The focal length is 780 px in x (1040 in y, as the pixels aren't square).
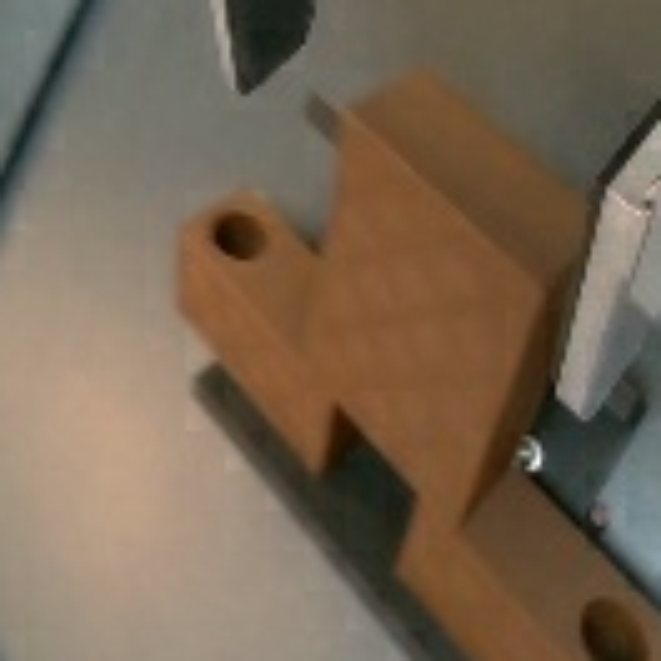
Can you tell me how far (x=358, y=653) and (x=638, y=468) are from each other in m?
0.108

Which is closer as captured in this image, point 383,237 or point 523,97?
point 383,237

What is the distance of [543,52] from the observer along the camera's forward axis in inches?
10.42

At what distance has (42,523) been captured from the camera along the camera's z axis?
34.1cm

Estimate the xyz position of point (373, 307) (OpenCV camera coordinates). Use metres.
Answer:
(0.011, -0.004, 0.206)

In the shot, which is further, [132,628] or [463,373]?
[132,628]

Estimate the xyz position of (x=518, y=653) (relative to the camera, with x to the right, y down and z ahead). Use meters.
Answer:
(0.052, 0.067, 0.211)

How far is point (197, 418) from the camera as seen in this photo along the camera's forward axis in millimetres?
312

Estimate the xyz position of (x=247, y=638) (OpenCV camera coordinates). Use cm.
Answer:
(-3.1, 8.7, 29.4)

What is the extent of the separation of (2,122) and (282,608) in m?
0.205

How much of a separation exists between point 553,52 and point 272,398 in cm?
12.9

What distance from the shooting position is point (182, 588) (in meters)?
0.308

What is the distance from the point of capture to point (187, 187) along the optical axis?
323 millimetres

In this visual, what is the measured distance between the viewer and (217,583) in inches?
11.87

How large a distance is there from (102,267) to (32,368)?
1.92 inches

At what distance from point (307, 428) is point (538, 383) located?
77mm

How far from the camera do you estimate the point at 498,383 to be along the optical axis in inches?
7.19

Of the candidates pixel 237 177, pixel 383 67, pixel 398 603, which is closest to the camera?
pixel 398 603

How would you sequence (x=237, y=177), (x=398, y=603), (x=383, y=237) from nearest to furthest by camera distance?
(x=383, y=237) < (x=398, y=603) < (x=237, y=177)

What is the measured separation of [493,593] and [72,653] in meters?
0.197

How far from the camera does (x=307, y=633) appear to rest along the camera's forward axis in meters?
0.283

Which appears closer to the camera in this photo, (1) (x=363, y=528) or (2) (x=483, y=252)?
(2) (x=483, y=252)

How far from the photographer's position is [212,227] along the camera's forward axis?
0.266m
